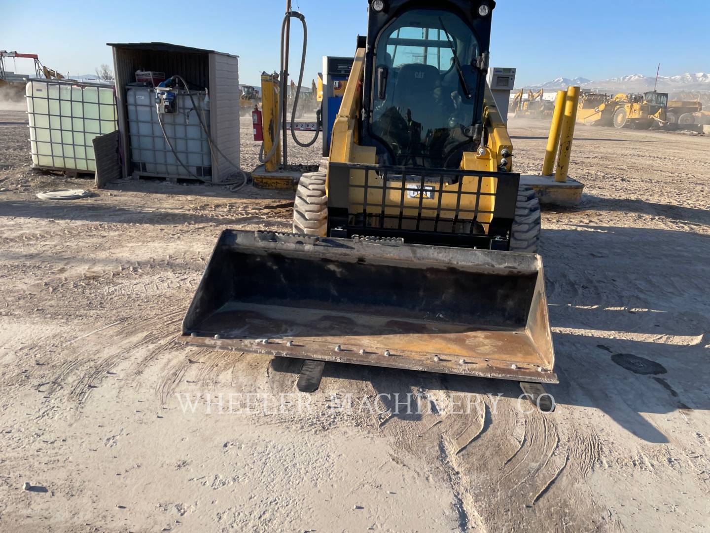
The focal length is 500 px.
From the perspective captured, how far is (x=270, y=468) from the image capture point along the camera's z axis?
269 cm

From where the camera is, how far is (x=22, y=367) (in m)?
3.46

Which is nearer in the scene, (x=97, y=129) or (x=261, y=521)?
(x=261, y=521)

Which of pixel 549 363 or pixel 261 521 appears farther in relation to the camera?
pixel 549 363

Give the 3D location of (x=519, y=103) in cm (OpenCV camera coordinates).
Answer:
(1289, -1270, 3947)

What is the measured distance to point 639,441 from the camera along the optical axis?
9.89 ft

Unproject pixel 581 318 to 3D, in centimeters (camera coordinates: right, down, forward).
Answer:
(207, 48, 462)

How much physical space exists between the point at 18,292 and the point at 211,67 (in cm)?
568

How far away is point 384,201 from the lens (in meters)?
4.35

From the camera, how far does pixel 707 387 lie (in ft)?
11.8

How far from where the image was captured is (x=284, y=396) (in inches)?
130

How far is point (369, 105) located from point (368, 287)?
6.70 ft

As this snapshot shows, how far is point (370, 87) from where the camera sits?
16.3 feet

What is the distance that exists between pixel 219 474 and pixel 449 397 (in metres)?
1.55

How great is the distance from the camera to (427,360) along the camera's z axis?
3.29m

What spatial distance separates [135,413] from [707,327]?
15.6 ft

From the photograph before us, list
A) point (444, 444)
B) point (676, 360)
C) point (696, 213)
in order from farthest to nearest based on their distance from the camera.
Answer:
point (696, 213) > point (676, 360) > point (444, 444)

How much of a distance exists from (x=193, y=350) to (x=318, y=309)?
0.99 meters

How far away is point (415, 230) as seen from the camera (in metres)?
4.41

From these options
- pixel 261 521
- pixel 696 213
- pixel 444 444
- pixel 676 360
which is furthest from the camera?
pixel 696 213

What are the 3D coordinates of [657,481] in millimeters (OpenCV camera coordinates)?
(1629, 1156, 2719)

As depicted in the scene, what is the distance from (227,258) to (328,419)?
1593 mm

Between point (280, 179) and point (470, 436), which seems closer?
point (470, 436)
